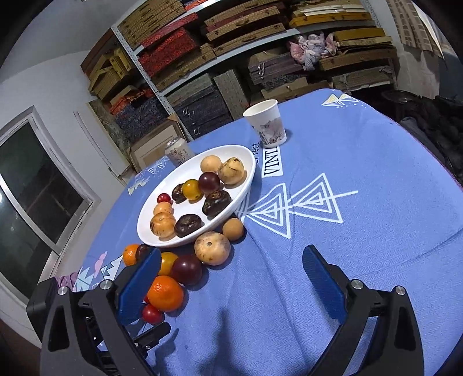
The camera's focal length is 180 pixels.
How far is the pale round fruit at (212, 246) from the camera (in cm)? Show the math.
Physical size ≈ 4.1 cm
Endpoints: (206, 265), (217, 232)
Size in the image = √((217 − 206)² + (265 − 232)²) = 35 px
Depth = focal length × physical size ÷ size in the image = 180 × 4.1 ÷ 35 = 21.1 cm
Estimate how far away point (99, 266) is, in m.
0.36
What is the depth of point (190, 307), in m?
0.18
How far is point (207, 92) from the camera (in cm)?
117.5
